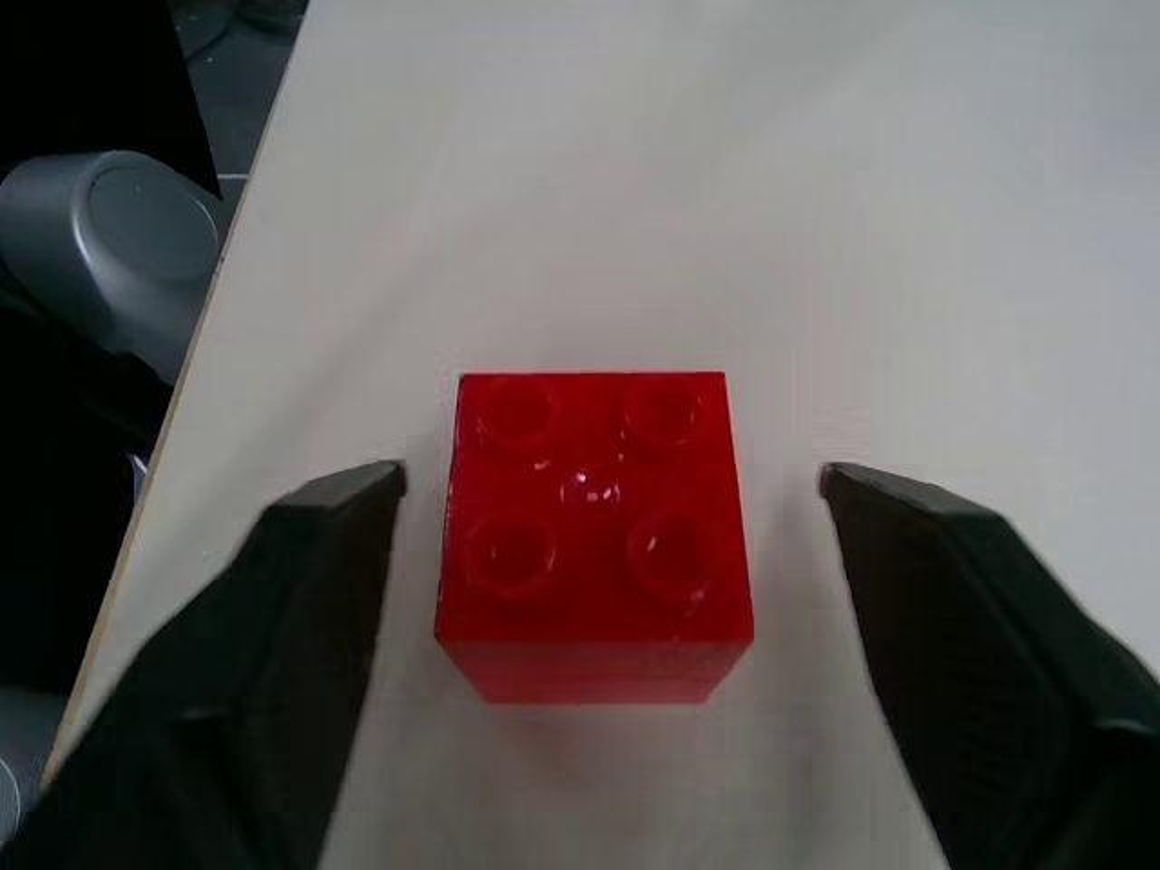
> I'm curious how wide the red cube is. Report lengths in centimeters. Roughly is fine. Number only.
3
